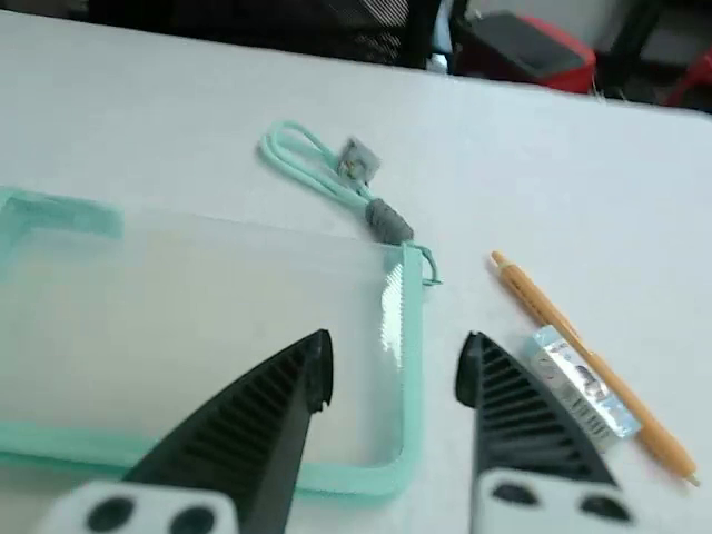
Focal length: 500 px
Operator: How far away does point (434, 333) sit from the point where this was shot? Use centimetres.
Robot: I'd estimate 27.5 cm.
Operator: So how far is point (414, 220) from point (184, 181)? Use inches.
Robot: ~5.8 in
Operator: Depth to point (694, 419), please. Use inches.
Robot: I'd say 10.8 in.
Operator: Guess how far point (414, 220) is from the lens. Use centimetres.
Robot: About 32.6 cm.
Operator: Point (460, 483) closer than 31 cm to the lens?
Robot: yes
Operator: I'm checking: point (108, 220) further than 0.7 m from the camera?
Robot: no
